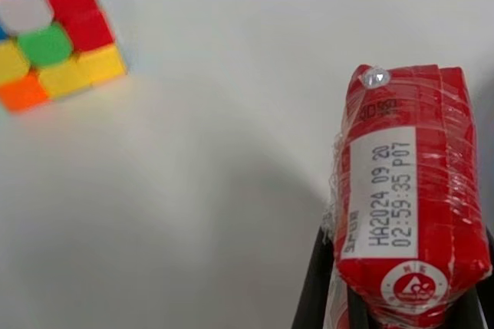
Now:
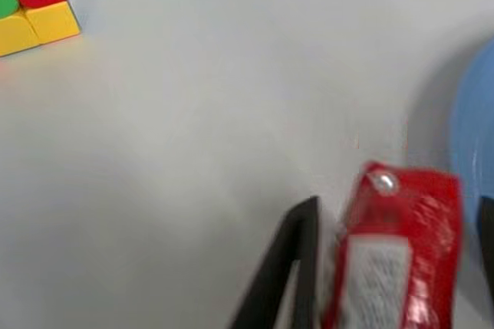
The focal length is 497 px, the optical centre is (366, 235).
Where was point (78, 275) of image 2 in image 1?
[141, 315]
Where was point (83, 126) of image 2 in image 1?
[136, 165]
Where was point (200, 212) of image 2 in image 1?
[253, 248]
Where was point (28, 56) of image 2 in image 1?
[78, 97]
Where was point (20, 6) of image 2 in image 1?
[73, 51]
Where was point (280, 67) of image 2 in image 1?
[320, 98]
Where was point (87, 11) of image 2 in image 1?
[134, 50]
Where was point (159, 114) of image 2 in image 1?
[207, 151]
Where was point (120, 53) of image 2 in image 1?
[165, 90]
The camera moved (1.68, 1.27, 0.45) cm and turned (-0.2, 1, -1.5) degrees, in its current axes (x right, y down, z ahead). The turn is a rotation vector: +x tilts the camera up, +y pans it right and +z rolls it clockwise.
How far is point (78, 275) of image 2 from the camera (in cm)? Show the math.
In image 1: (141, 315)
Lens distortion: small
With the camera's turn undone = (141, 315) rotated by (0.2, -1, 1.5) degrees = (129, 308)
Shift in x = 129 - 78 = 51 px
Pixels from centre = 129 - 366 = -237 px
Depth = (focal length · move right - pixels from centre · move ahead) / shift = (497 · 1.68 - (-237) · 0.45) / 51 = (834.96 - (-106.65)) / 51 = 941.61 / 51 = 18.5 cm
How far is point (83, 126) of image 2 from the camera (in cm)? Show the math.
In image 1: (136, 165)
Lens distortion: small
With the camera's turn undone = (136, 165) rotated by (0.2, -1, 1.5) degrees = (127, 156)
Shift in x = 127 - 83 = 44 px
Pixels from centre = 127 - 366 = -239 px
Depth = (focal length · move right - pixels from centre · move ahead) / shift = (497 · 1.68 - (-239) · 0.45) / 44 = (834.96 - (-107.55)) / 44 = 942.51 / 44 = 21.4 cm
